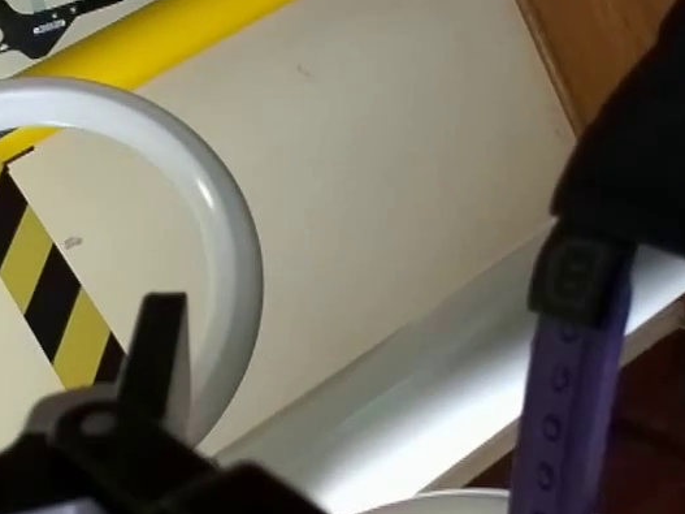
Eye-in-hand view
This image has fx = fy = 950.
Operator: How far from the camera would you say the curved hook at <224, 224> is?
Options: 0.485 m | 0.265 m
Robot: 0.265 m
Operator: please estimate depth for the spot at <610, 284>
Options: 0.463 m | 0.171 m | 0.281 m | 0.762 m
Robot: 0.171 m
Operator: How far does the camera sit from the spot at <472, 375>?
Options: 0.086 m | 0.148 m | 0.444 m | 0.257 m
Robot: 0.257 m
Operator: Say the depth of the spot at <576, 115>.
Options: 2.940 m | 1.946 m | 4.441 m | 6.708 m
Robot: 1.946 m
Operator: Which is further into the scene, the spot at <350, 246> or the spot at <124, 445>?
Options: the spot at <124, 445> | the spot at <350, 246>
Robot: the spot at <350, 246>
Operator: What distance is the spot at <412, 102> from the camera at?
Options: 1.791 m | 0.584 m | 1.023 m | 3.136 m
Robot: 1.791 m
